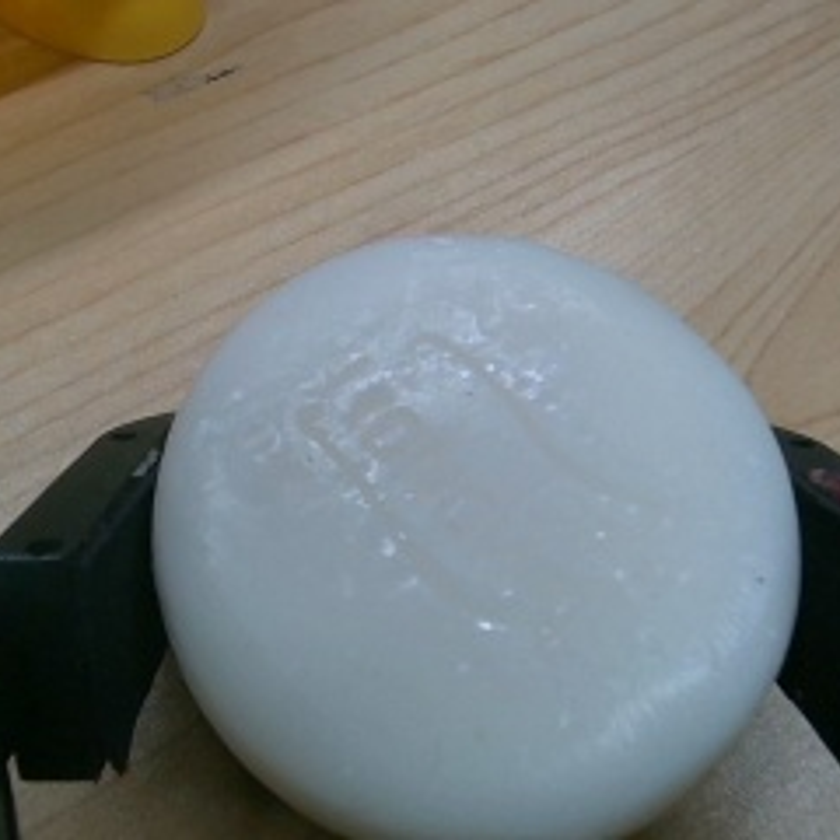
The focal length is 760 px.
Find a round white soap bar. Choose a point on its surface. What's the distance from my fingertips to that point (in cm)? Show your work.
Where the fingertips would meet: pixel (439, 470), depth ≈ 11.4 cm
Round white soap bar: pixel (474, 530), depth ≈ 6.9 cm
Ahead = object depth − fingertip depth = 6.9 − 11.4 = -4.5 cm
Right of the fingertips ≈ -0.1 cm
Down from the fingertips ≈ 0.3 cm
Total distance = √(ahead² + right² + down²) = √((-4.5)² + (-0.1)² + 0.3²) = 4.5 cm
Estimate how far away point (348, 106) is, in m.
0.14
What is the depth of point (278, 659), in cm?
6.6
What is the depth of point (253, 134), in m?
0.14
